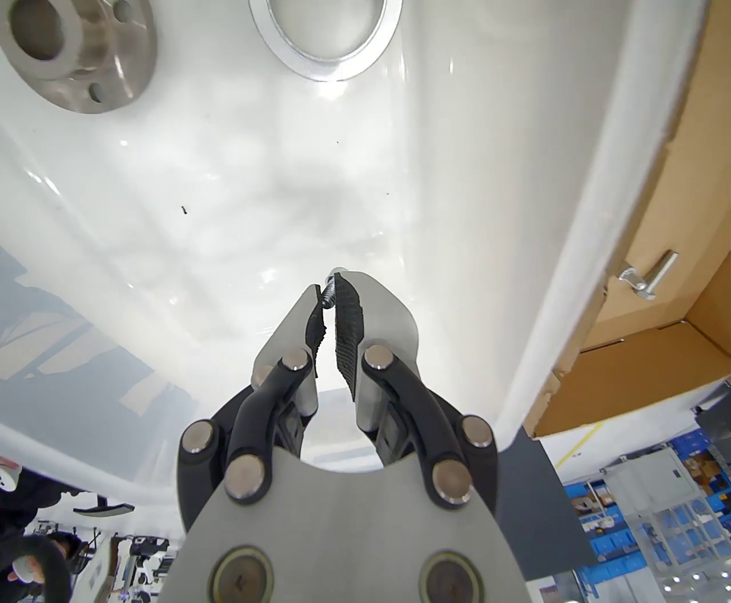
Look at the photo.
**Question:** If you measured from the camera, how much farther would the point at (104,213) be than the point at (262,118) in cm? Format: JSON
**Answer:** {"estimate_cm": 2.2}

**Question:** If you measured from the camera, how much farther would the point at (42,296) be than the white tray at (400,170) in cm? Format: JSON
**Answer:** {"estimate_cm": 3.2}

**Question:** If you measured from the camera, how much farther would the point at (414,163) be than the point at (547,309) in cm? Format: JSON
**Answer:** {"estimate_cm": 6.2}

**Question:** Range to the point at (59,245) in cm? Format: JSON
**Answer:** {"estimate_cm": 14.3}

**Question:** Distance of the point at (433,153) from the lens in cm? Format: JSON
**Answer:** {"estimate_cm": 12.8}

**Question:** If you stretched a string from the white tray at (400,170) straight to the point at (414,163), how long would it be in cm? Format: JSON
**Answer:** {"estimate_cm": 0.7}

